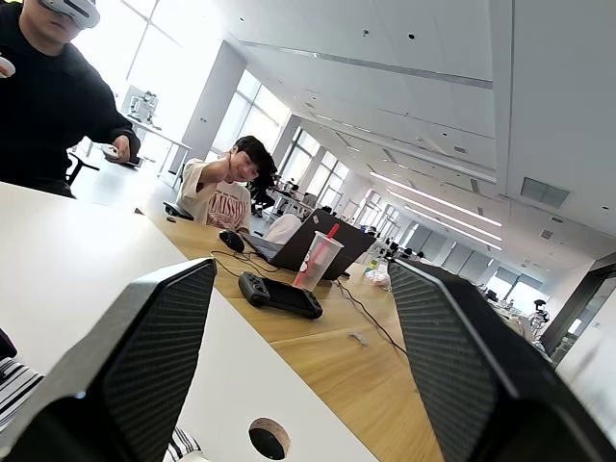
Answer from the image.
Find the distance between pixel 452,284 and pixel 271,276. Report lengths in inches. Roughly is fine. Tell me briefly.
About 30 in.
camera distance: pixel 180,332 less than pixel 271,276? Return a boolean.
True
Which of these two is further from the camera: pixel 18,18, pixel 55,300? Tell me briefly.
Looks like pixel 18,18.
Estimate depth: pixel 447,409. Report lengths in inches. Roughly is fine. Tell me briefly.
Pixel 447,409 sits about 3 in away.
